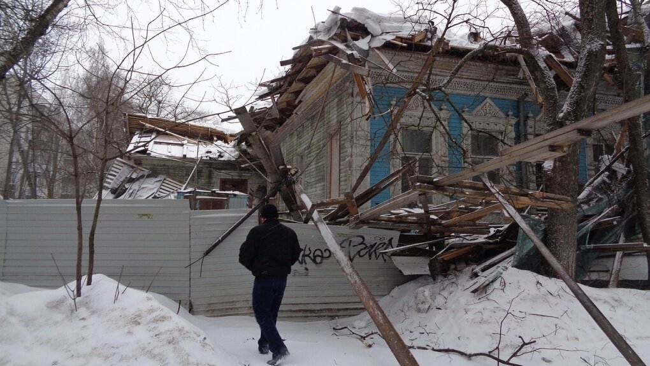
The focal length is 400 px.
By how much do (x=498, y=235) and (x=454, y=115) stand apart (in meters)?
4.23

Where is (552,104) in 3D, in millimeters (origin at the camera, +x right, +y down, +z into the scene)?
(3353, -1158, 5840)

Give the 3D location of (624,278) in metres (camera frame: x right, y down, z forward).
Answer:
(4.68, 1.50, 6.19)

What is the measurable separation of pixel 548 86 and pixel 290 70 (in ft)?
19.4

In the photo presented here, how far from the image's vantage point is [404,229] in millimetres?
6836

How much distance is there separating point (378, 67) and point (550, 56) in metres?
3.91

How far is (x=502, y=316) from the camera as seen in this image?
4656 millimetres

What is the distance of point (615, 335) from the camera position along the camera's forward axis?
3.22 metres

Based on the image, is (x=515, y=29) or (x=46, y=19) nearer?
(x=46, y=19)

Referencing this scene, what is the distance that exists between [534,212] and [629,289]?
2.10 m

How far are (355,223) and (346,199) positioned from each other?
1.66ft

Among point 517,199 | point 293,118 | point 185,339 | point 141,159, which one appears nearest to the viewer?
point 185,339

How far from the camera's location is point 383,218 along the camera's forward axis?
6.31 meters

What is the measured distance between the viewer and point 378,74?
927 centimetres

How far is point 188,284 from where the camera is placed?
641cm

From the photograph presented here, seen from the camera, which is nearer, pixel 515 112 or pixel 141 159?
pixel 515 112

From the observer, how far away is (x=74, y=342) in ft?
10.6

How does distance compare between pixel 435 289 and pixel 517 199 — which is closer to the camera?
pixel 517 199

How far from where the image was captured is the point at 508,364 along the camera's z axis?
3.84 meters

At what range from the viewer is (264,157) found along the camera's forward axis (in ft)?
17.9

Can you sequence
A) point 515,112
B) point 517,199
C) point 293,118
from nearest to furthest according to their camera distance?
1. point 517,199
2. point 515,112
3. point 293,118

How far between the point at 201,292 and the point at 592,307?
529cm

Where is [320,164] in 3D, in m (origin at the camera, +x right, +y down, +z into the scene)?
(-0.14, -0.52, 11.28)
